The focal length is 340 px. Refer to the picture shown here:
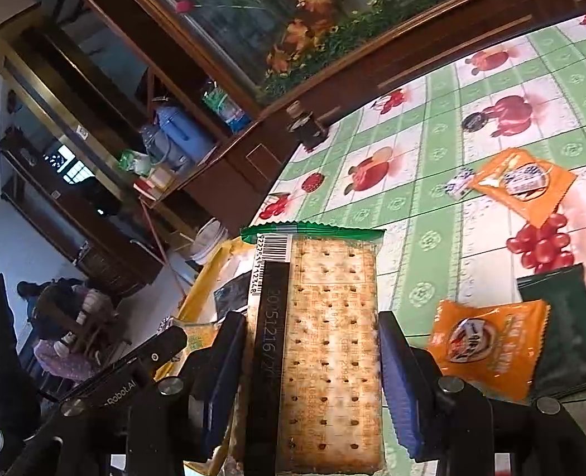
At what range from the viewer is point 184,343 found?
23.4 centimetres

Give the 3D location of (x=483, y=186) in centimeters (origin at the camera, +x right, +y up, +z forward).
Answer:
(17.0, 4.6, 27.1)

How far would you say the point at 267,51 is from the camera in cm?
133.3

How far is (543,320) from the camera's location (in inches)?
6.51

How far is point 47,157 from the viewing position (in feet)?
10.948

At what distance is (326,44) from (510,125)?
1101mm

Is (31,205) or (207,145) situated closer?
(207,145)

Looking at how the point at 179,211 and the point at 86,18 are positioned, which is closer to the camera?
the point at 179,211

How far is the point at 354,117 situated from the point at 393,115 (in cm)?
11.9

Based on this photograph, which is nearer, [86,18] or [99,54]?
[86,18]

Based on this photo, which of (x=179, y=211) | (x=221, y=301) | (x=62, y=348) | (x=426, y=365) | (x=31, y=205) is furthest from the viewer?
(x=31, y=205)

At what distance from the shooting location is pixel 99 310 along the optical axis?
2.946 meters

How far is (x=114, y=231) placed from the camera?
354.4 centimetres

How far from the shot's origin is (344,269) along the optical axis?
12.4cm

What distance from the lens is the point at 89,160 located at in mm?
2110

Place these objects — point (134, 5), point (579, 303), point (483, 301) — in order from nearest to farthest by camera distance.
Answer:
point (579, 303) → point (483, 301) → point (134, 5)

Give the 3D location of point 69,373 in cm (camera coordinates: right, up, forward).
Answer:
(-217.4, -131.3, 262.7)

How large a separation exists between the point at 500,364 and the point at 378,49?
1.224 metres

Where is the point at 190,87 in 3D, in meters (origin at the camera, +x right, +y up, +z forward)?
(-0.518, 0.748, 1.550)

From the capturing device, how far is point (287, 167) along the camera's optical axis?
0.682 meters

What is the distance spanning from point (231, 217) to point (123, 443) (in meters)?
1.864

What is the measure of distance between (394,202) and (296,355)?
0.304m

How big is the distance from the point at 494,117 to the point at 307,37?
3.554 ft
